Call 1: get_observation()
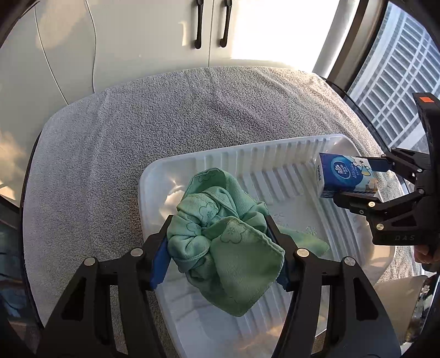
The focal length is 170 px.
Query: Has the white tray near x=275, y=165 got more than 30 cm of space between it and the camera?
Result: no
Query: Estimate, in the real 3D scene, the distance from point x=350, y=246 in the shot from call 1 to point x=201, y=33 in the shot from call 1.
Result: 45.7 cm
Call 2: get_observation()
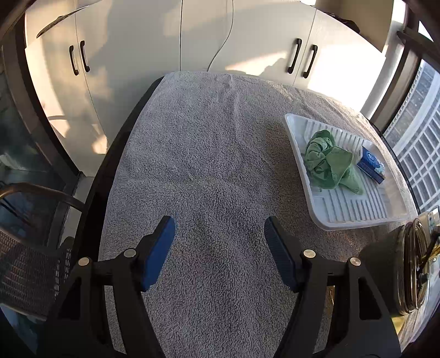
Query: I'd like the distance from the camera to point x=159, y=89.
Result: 32.0 cm
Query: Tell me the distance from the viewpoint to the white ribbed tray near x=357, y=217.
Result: 18.0 cm
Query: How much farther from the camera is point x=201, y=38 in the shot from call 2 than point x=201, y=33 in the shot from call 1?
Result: 9.2 cm
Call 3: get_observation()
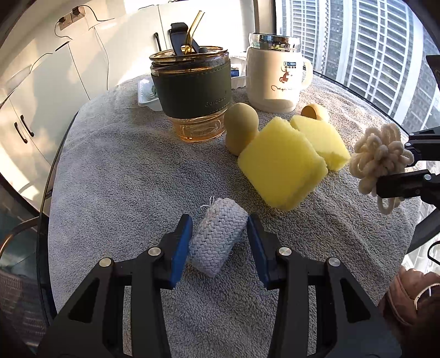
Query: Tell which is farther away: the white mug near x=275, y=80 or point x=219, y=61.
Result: the white mug near x=275, y=80
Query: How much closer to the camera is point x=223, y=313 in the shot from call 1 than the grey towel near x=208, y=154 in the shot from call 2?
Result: 10.9 cm
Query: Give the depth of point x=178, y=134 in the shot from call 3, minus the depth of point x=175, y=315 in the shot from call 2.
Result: 10.2 cm
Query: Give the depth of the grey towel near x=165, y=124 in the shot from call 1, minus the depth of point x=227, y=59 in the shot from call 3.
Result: 6.1 cm
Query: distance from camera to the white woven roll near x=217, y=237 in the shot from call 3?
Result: 10.1 cm
